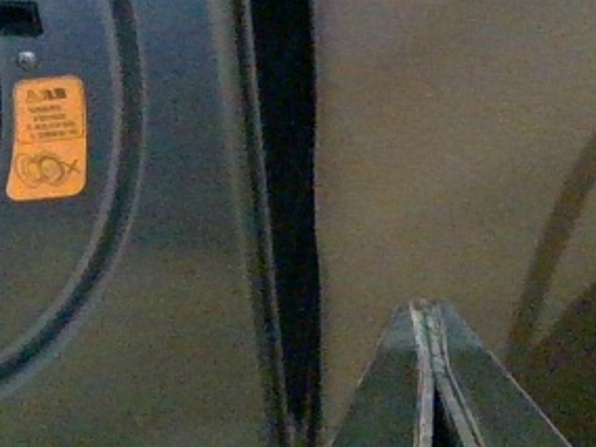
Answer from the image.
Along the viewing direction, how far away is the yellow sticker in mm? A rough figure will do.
375 mm
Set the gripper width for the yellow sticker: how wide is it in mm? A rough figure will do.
33 mm
